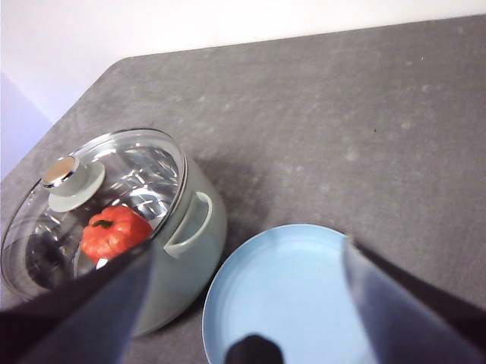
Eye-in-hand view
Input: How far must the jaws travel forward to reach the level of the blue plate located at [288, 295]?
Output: Looks like 198 mm.
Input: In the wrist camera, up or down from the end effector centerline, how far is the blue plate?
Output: Roughly 188 mm down.
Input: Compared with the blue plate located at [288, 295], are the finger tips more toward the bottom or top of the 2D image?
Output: The finger tips are closer to the top edge than the blue plate located at [288, 295].
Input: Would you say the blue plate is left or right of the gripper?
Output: Confirmed: right.
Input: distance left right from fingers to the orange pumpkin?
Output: About 156 mm to the left.
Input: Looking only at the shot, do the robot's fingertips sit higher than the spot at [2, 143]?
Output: No.
